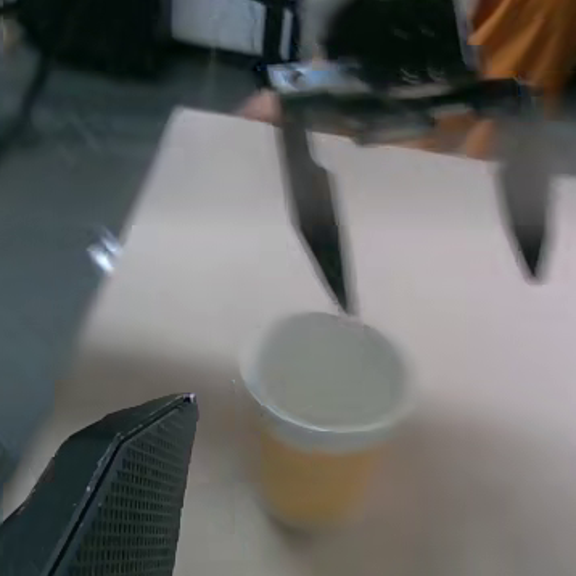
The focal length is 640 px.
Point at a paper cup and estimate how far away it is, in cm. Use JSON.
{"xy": [325, 378], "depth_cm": 29.5}
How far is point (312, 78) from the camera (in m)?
0.218
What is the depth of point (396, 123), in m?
0.235
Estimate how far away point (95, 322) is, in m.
0.390
